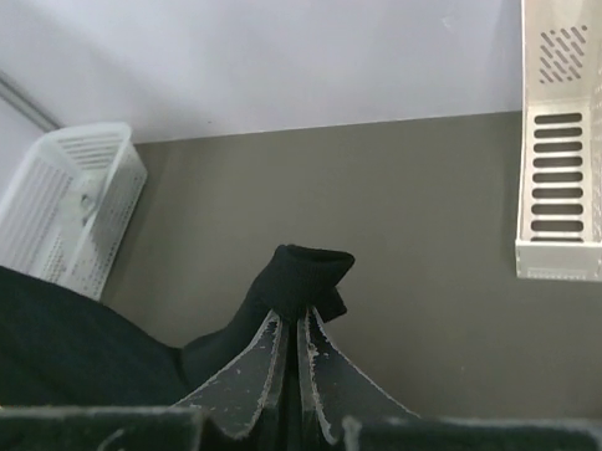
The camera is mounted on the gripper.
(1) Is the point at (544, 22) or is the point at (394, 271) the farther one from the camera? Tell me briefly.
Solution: I'd go with the point at (394, 271).
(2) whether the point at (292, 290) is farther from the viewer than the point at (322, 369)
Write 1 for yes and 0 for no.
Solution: 1
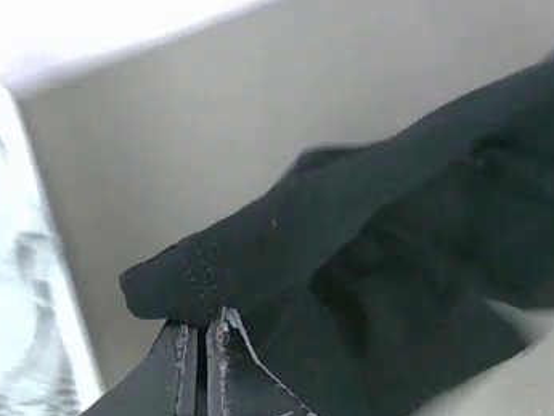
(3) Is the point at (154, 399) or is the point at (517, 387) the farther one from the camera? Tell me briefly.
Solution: I'd go with the point at (517, 387).
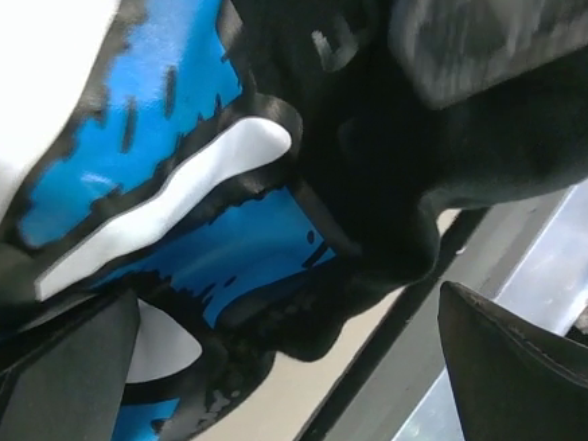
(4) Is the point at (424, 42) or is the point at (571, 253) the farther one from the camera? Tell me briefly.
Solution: I'd go with the point at (571, 253).
